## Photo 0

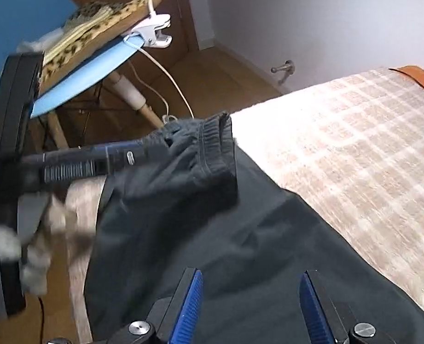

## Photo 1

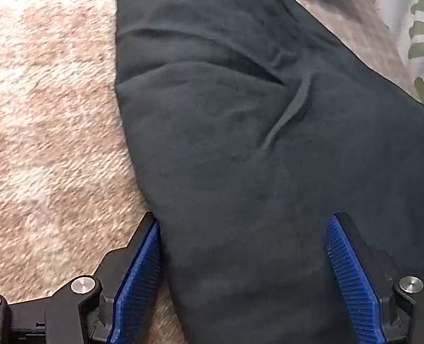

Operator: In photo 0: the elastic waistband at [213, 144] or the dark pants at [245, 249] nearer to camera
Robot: That would be the dark pants.
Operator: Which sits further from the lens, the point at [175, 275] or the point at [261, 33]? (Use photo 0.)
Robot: The point at [261, 33] is farther.
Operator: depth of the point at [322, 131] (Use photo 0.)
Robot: Depth: 29.9 cm.
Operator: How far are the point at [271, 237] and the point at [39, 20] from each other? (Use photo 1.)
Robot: Roughly 11.9 cm.
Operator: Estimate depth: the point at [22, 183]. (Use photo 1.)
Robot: Estimated at 9.5 cm.
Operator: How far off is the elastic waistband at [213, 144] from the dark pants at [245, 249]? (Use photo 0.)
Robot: About 12.1 cm, straight-line.
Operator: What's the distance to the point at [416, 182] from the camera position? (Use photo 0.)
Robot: Roughly 22.3 cm.
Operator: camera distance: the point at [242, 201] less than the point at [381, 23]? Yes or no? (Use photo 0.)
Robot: Yes.
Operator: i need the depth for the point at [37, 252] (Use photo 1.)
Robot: The camera is 9.2 cm from the point at [37, 252].
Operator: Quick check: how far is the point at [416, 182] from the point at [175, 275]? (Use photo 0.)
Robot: Somewhere around 23.8 cm.
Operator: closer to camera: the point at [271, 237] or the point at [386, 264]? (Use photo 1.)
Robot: The point at [386, 264] is the nearer one.
